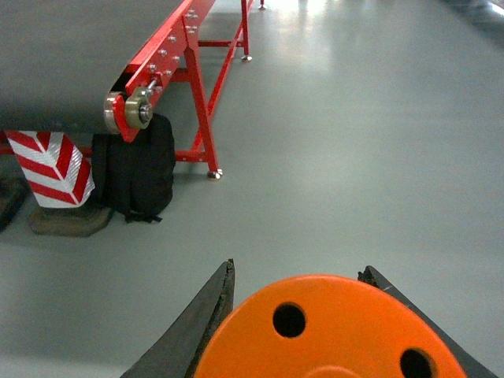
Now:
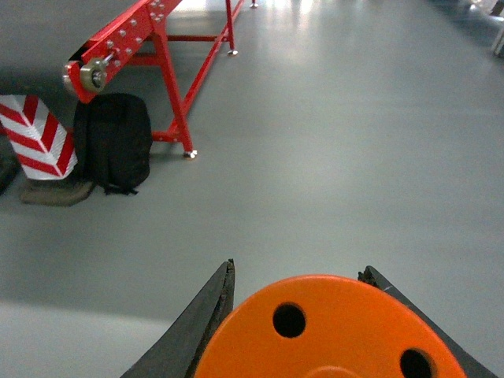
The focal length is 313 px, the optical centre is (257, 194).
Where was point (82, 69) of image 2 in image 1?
[127, 102]
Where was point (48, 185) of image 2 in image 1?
[63, 214]
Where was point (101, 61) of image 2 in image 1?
[145, 89]
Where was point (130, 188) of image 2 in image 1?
[153, 215]
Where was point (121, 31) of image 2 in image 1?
[162, 51]
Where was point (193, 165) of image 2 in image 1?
[217, 186]
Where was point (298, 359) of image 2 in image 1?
moved
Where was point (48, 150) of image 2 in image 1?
[64, 177]
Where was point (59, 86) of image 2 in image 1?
[100, 123]
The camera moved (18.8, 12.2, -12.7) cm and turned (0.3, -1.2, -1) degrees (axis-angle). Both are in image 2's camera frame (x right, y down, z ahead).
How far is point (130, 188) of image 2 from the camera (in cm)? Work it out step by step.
Same point in image 1: (153, 215)
Lens distortion: small
Without the rotation = (153, 215) rotated by (-0.3, 1.2, 1) degrees = (160, 215)
Shift in x = 160 - 130 = 30 px
Pixels from centre = 160 - 257 = -97 px
Depth = (focal length * move right - pixels from centre * move ahead) / shift = (313 * 18.8 - (-97) * (-12.7)) / 30 = (5884.4 - 1231.9) / 30 = 4652.5 / 30 = 155.1 cm
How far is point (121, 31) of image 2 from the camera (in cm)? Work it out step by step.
Same point in image 1: (162, 51)
Lens distortion: small
Without the rotation = (162, 51) rotated by (-0.3, 1.2, 1) degrees = (172, 52)
Shift in x = 172 - 121 = 51 px
Pixels from centre = 172 - 257 = -85 px
Depth = (focal length * move right - pixels from centre * move ahead) / shift = (313 * 18.8 - (-85) * (-12.7)) / 51 = (5884.4 - 1079.5) / 51 = 4804.9 / 51 = 94.2 cm
